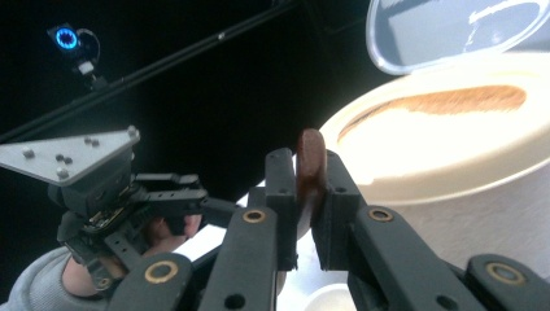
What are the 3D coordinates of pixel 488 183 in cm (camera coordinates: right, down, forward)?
(12.0, 1.6, 15.7)

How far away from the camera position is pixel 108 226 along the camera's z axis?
206 millimetres

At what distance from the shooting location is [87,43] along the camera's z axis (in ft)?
3.24

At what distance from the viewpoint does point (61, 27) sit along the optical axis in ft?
3.10

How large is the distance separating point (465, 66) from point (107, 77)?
112.6 centimetres

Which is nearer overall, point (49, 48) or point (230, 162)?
point (49, 48)

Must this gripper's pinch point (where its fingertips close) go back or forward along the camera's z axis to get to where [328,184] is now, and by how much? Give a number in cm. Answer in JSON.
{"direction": "back", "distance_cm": 2.9}

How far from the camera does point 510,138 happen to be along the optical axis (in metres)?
0.16

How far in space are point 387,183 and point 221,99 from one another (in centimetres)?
116.2

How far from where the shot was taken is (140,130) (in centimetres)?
110.9

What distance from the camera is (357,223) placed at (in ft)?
0.23

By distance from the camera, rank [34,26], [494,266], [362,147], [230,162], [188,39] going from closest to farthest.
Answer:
[494,266] < [362,147] < [34,26] < [188,39] < [230,162]

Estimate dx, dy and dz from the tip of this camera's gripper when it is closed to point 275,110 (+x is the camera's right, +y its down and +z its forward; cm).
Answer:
(-0.3, -22.8, 129.9)

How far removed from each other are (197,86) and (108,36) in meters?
0.36

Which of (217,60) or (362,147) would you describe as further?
(217,60)

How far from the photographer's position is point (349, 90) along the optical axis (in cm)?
159.3

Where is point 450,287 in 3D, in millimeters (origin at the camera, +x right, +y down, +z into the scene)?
(31, 23, 49)

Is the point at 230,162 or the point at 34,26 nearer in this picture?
the point at 34,26

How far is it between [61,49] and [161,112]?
37.5 cm

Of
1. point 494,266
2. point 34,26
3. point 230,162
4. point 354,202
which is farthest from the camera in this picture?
point 230,162

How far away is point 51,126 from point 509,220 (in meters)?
1.22

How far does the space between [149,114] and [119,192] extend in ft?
3.22

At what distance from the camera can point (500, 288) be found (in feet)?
0.17

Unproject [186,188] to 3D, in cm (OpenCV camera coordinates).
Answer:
(-7.5, 2.8, 23.8)

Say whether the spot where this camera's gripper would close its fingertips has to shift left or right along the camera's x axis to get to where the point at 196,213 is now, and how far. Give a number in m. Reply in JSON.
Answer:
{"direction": "left", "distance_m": 0.072}

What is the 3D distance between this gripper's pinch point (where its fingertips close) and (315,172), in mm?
31

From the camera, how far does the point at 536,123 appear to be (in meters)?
0.16
